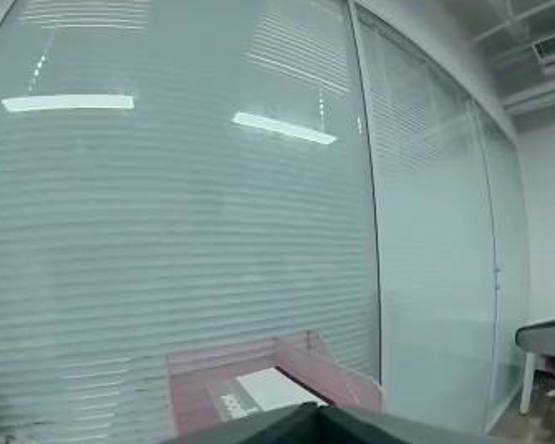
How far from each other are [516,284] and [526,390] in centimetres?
87.0

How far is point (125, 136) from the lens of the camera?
1.637ft

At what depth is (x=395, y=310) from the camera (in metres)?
0.717

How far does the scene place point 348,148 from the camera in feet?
2.501

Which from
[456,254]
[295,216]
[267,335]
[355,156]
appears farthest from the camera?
[456,254]

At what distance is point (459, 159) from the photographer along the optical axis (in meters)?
1.146

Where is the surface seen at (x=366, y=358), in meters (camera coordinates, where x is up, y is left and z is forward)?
(-0.406, -0.266, 0.641)

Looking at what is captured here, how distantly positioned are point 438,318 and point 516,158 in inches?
90.80

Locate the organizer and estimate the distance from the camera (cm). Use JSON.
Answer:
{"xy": [196, 380], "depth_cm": 41.1}

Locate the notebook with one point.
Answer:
(262, 393)

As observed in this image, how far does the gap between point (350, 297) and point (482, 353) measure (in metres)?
1.131

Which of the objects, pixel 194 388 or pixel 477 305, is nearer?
pixel 194 388

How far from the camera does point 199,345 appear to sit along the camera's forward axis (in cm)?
46.8

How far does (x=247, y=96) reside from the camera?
2.109 feet

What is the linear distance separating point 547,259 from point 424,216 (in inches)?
81.39

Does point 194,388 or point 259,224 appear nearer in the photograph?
point 194,388

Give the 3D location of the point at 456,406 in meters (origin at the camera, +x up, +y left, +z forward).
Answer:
(-0.877, -0.878, 0.810)

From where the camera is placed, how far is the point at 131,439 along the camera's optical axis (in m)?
0.353

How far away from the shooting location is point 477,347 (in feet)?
3.180
